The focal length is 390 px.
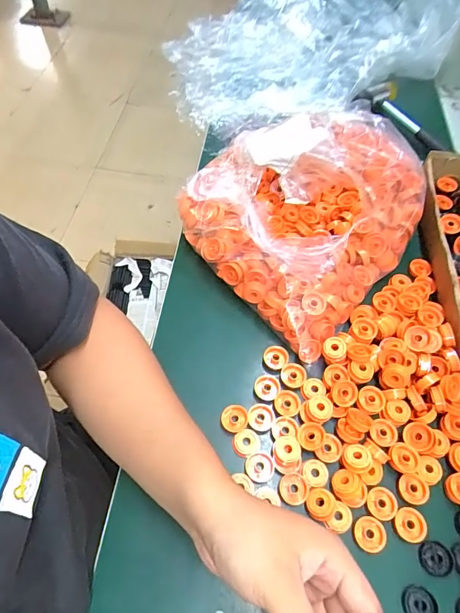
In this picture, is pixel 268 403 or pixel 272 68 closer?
pixel 268 403

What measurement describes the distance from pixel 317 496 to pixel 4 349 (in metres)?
0.28

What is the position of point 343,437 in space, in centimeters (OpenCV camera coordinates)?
(10.6, 12.4, 36.2)

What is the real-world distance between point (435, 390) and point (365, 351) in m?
0.07

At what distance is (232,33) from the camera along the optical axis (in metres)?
0.65

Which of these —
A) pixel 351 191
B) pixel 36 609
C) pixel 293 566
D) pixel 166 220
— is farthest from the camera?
pixel 166 220

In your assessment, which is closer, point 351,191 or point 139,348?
point 139,348

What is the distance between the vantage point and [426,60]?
67.1cm

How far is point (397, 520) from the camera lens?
334 millimetres

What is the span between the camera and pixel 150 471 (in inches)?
11.75

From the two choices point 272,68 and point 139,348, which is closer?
point 139,348

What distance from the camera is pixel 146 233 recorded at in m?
1.63

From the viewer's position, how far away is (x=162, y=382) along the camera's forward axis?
0.34 m

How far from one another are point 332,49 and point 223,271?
0.47 meters

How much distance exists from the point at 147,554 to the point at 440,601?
0.791 ft

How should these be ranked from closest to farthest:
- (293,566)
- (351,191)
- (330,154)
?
(293,566) < (330,154) < (351,191)

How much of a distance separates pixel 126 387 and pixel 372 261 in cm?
30.5

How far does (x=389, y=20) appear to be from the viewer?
2.262 ft

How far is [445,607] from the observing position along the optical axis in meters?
0.31

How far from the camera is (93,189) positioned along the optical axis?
5.611ft

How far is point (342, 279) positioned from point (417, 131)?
12.86 inches

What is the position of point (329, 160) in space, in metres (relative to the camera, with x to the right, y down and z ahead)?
(0.103, -0.152, 0.402)

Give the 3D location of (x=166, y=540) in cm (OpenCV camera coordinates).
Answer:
(-5.3, 19.5, 32.1)
